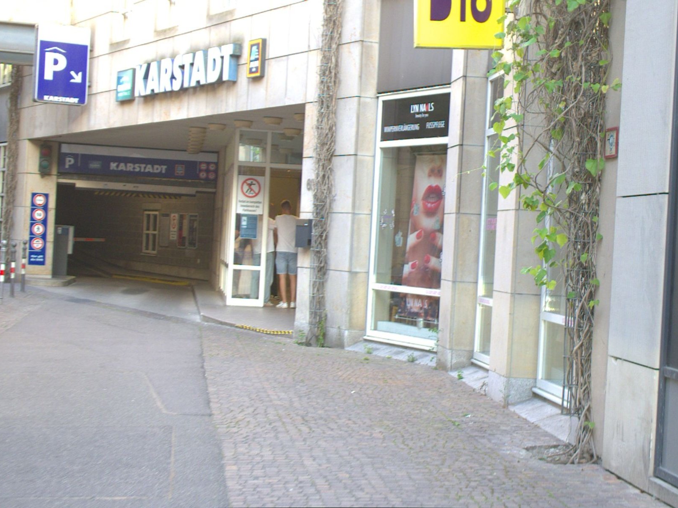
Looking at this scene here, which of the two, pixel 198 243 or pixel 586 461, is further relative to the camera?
pixel 198 243

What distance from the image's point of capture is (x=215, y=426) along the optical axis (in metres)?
11.1

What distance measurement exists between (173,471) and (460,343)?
7342 millimetres

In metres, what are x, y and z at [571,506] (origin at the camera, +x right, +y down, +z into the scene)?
(1.30, 1.41, 8.16)

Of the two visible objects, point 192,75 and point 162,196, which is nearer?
point 192,75

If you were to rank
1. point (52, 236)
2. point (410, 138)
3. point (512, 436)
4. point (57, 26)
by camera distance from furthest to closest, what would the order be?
point (52, 236) > point (57, 26) > point (410, 138) > point (512, 436)

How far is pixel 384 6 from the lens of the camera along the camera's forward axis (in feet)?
61.1

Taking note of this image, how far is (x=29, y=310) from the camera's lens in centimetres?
2391

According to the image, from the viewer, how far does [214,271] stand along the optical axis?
36099 mm

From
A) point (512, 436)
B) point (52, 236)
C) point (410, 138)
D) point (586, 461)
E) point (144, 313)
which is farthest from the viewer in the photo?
point (52, 236)

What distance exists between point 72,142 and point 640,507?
85.3 ft

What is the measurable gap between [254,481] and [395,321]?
9.99m

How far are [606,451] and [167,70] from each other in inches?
640

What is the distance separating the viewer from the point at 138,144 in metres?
32.7

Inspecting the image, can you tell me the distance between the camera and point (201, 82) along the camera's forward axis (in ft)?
76.3

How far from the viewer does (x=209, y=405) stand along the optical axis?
39.6 ft

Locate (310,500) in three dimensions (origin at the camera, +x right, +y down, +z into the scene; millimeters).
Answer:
(-157, 1354, 8035)

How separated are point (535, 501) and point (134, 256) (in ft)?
111

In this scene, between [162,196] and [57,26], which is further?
[162,196]

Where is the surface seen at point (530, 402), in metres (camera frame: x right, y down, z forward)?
(1.68, 1.29, 12.76)

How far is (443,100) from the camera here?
1750cm

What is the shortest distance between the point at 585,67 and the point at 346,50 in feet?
30.7

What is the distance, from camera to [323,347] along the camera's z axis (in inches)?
728
